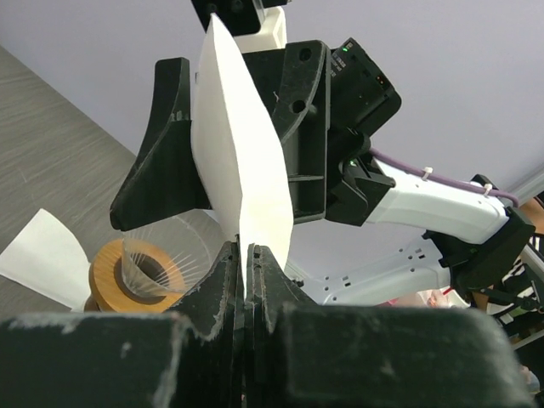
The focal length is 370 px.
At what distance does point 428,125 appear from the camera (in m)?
0.689

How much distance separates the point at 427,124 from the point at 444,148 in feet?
0.192

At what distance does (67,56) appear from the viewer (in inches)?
27.74

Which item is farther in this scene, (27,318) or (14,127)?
(14,127)

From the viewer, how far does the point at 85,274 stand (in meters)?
0.486

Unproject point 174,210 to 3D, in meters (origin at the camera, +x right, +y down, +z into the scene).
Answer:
(-0.060, 0.004, 0.224)

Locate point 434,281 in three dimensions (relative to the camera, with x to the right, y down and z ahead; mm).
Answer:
(210, 101, 484)

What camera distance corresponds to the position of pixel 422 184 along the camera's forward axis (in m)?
0.395

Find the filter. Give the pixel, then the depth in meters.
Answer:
(238,162), 0.140 meters

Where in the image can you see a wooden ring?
(116, 274)

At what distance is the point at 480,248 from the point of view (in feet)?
1.497

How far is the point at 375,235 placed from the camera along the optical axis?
80.6cm

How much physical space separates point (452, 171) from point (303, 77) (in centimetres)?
61.6

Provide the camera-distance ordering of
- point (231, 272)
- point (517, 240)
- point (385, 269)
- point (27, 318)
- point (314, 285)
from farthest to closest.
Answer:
point (314, 285)
point (385, 269)
point (517, 240)
point (231, 272)
point (27, 318)

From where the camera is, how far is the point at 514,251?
0.453m

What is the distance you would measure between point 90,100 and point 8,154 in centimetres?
25.3

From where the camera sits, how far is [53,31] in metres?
0.687

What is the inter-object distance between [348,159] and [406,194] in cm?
9.6

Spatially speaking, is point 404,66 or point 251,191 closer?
point 251,191
